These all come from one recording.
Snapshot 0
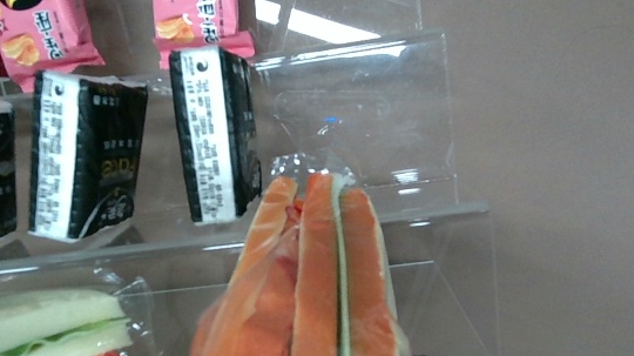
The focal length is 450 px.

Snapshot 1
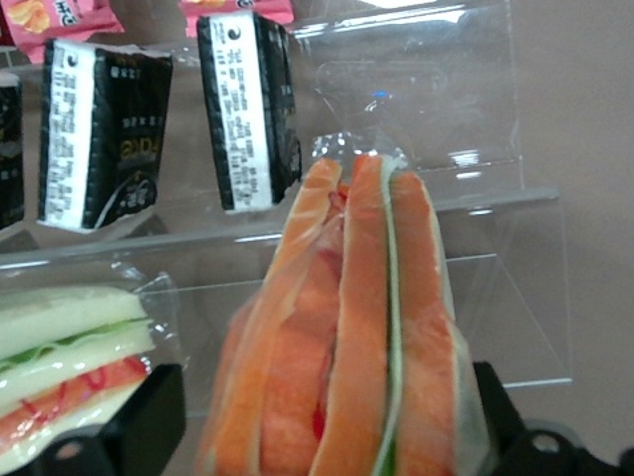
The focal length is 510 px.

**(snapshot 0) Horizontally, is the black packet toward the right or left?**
Left

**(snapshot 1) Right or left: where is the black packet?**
Left

